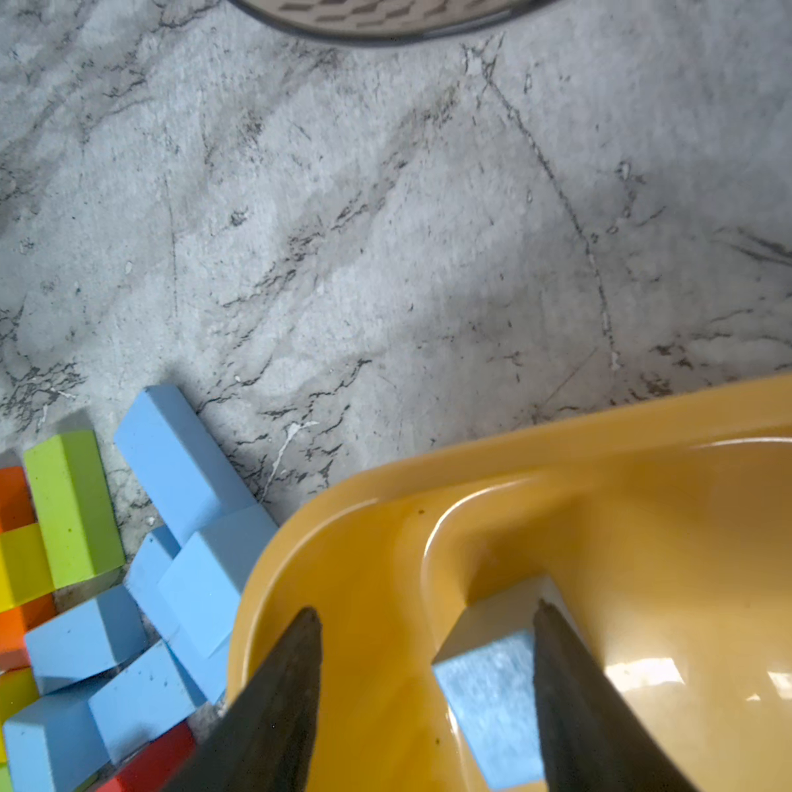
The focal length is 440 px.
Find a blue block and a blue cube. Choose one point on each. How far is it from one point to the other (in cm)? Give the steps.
Blue block: pixel (182, 468), depth ~ 16.7 cm
Blue cube: pixel (204, 579), depth ~ 14.6 cm
Offset in the image plane ~ 3.6 cm
Depth offset = 16.7 - 14.6 = 2.1 cm
Total distance = sqrt(offset in the image plane**2 + depth offset**2) = sqrt(3.6**2 + 2.1**2) = 4.2 cm
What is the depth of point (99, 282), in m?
0.20
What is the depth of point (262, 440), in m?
0.17
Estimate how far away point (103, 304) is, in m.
0.20
